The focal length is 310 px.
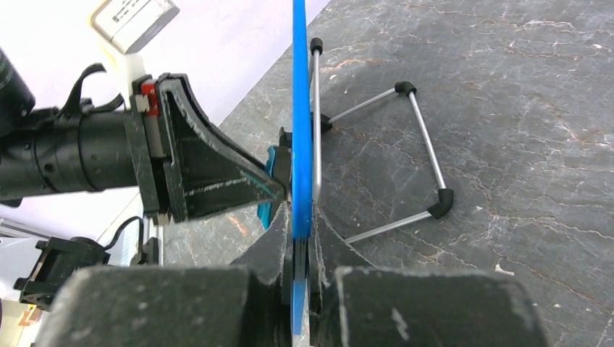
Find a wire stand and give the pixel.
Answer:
(432, 154)

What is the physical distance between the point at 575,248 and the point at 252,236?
0.975ft

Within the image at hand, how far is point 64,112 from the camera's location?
20.4cm

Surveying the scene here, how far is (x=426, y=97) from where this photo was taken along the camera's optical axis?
0.997ft

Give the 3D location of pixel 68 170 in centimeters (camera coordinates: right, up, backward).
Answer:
(-15.2, 0.3, -19.9)

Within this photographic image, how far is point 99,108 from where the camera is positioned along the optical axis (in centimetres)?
21.4

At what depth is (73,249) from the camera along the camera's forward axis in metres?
0.397

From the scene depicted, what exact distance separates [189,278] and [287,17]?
2.131ft

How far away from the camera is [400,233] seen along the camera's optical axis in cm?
25.5

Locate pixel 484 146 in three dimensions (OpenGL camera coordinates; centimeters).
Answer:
(14.0, 2.2, -24.3)

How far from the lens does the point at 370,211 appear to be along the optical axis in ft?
0.932

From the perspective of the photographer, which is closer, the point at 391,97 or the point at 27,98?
the point at 27,98

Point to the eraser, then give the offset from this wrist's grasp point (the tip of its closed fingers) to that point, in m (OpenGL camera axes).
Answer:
(265, 212), offset (-0.032, -0.016, -0.117)

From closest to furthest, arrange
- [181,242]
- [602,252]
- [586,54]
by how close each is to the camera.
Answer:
1. [602,252]
2. [586,54]
3. [181,242]

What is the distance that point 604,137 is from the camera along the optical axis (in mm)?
196

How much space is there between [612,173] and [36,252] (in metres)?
0.550

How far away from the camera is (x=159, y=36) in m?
0.550

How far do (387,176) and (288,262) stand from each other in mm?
228

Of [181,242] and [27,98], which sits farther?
[181,242]
